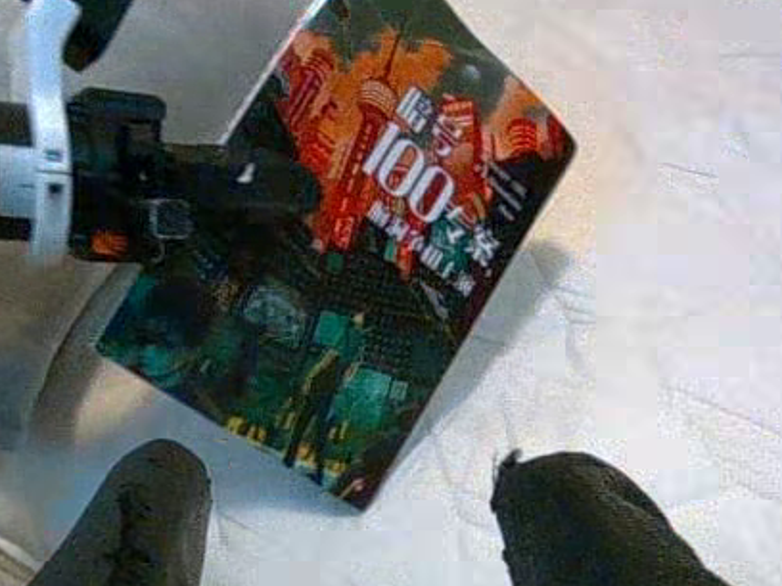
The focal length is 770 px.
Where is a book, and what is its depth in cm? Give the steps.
Location: (309, 332)
Endpoints: (230, 429), (470, 35)
Size in the image = √((470 − 230)² + (429 − 35)²) = 461 px
True size ≈ 19.9 cm
Depth = focal length × true size / size in the image = 770 × 19.9 / 461 = 33.2 cm
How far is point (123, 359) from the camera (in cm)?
30.2
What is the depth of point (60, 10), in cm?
25.4
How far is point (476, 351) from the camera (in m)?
0.38
